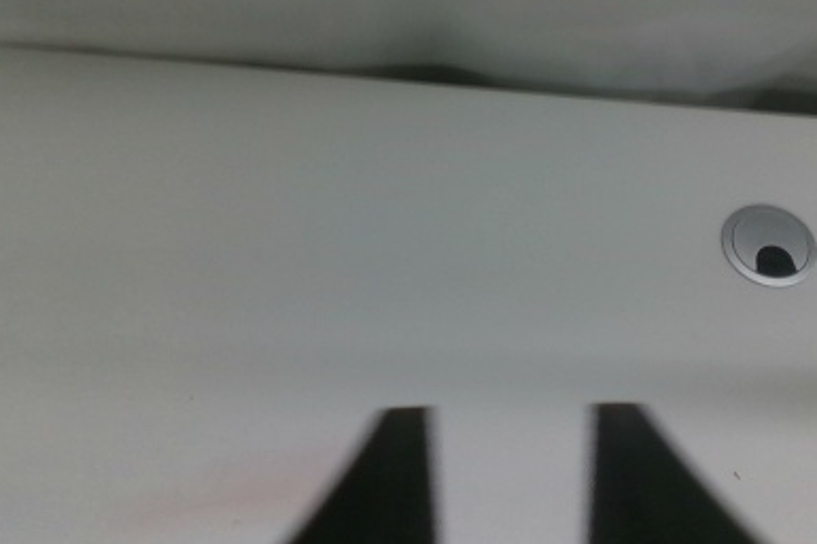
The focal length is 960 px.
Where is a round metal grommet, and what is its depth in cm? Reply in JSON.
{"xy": [767, 236], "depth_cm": 58.8}
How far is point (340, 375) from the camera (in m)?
0.511
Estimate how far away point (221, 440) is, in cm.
48.4
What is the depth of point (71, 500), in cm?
46.0
